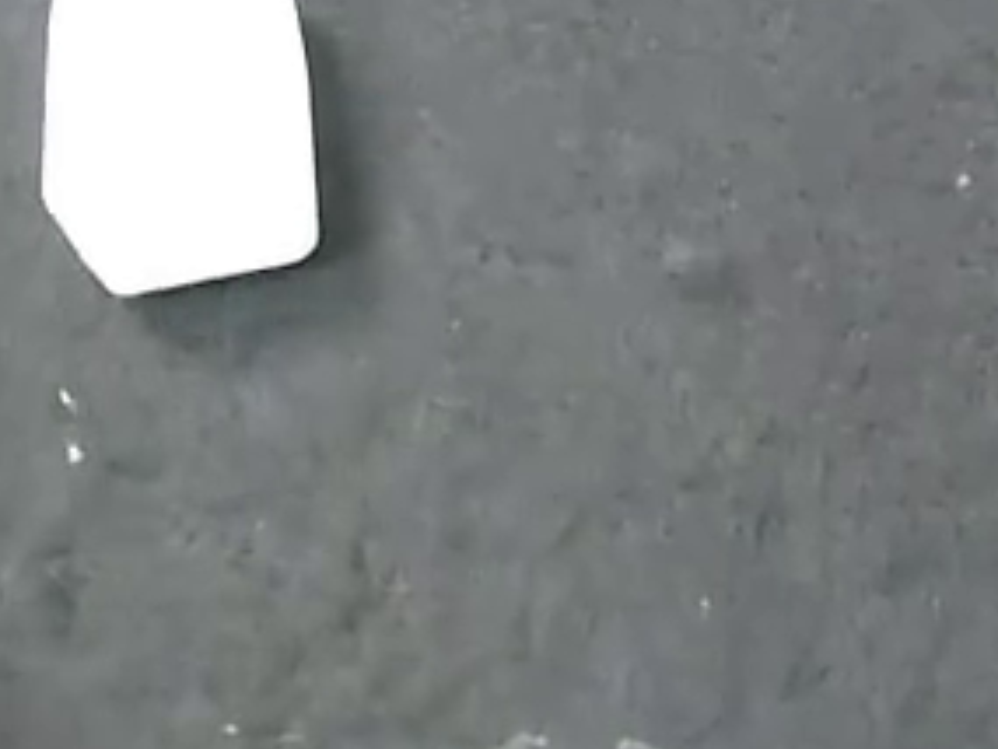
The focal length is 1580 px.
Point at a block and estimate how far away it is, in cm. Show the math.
Position in the image: (176, 103)
Endpoints: (46, 36), (298, 24)
Apparent span = √((298 - 46)² + (36 - 24)²) = 252 px
Real span ≈ 3.2 cm
Depth = focal length × real span / apparent span = 1580 × 3.2 / 252 = 20.1 cm
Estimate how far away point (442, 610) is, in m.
0.195
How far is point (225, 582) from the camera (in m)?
0.198
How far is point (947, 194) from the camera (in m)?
0.210
